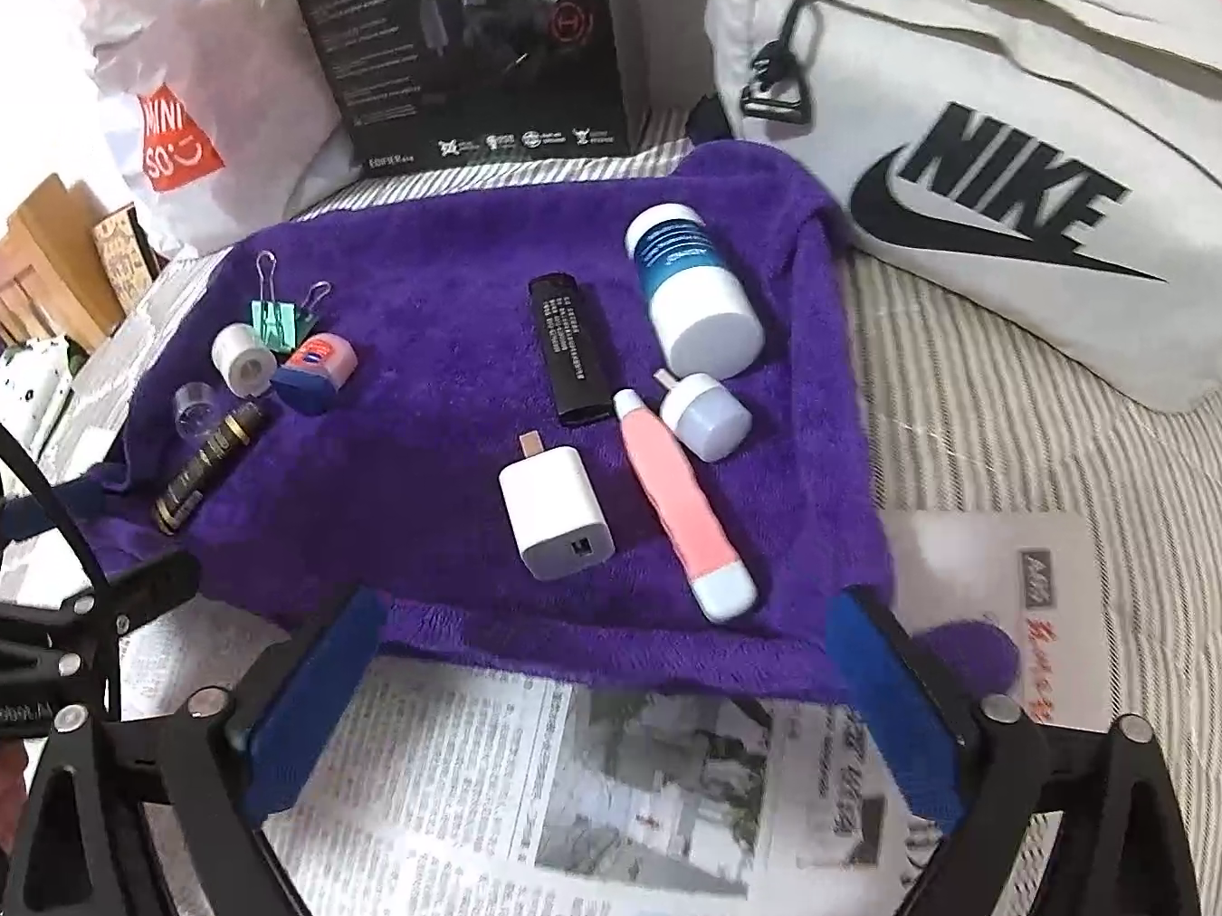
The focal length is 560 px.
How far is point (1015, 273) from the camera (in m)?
0.182
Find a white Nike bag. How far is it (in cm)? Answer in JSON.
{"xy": [1002, 114], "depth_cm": 14.7}
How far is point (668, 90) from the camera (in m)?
0.368
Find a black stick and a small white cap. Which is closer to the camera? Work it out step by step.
Black stick: pixel (568, 349), depth ≈ 21.3 cm
Small white cap: pixel (705, 413), depth ≈ 17.6 cm
Depths: 17.6 < 21.3
Closer: small white cap
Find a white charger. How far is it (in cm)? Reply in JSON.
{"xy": [556, 512], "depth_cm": 15.6}
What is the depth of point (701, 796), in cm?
13.0
